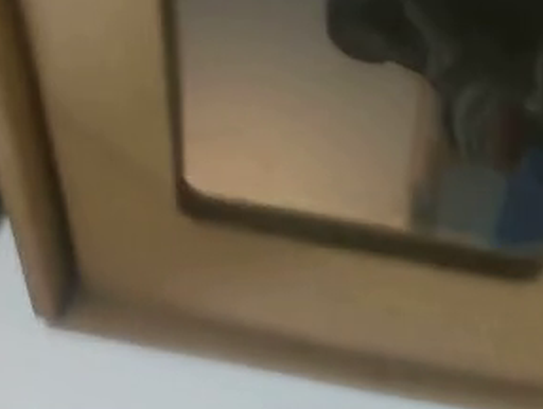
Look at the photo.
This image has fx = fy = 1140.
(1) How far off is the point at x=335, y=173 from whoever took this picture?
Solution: 0.215 metres
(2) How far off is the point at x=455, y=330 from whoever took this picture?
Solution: 0.250 metres
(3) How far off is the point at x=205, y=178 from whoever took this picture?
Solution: 0.222 metres
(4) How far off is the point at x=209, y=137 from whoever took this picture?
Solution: 0.212 metres
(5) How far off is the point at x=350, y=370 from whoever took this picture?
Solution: 0.264 metres
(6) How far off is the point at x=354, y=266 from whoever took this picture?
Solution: 0.237 metres
